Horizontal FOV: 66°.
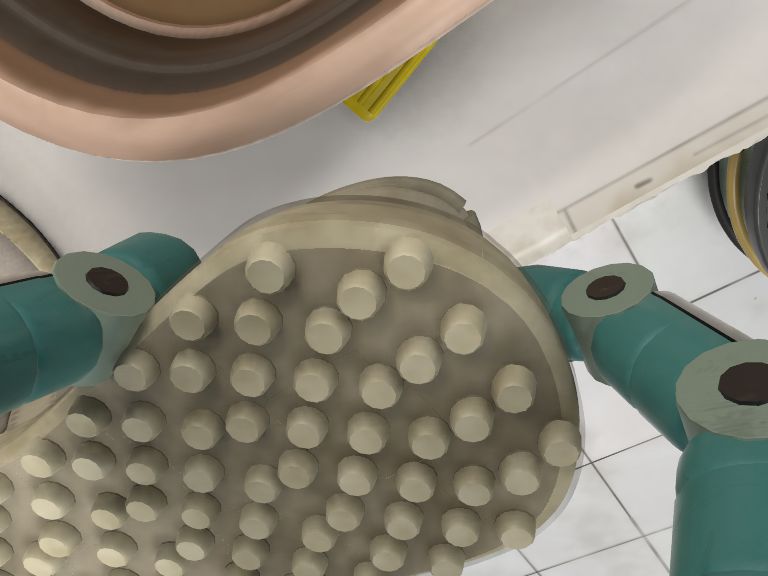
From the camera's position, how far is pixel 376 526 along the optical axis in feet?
0.36

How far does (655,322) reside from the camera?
0.09m

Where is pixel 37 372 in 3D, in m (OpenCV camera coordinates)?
(-0.047, 0.012, 0.081)

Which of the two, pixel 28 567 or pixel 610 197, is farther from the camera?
pixel 610 197

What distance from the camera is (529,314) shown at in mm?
93

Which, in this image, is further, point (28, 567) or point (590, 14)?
point (590, 14)

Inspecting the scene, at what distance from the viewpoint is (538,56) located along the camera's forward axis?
30.1 cm

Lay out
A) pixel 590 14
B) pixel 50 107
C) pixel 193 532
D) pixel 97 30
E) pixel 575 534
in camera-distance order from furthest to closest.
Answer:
pixel 575 534 → pixel 590 14 → pixel 97 30 → pixel 50 107 → pixel 193 532

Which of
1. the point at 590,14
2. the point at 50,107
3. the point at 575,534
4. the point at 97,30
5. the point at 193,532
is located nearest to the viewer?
the point at 193,532

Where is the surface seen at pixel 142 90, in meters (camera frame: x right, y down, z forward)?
(-0.093, -0.076, 0.227)

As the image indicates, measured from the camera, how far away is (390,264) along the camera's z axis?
0.08 metres

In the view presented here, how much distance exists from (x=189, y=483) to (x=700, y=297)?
4.088ft

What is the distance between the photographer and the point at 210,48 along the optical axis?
0.24 metres

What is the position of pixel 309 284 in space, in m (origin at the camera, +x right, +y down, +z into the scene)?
(-0.011, -0.001, 0.088)

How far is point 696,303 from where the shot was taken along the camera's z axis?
3.844 ft

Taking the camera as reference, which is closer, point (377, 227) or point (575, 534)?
point (377, 227)

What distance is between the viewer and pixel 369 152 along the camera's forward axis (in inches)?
13.09

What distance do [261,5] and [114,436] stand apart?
20.4 cm

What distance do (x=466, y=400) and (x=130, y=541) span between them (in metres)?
0.08

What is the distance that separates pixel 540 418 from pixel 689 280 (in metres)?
1.20

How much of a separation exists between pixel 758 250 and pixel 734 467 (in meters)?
0.94

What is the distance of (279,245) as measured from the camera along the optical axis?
0.280 ft

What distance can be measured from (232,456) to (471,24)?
25.9 cm
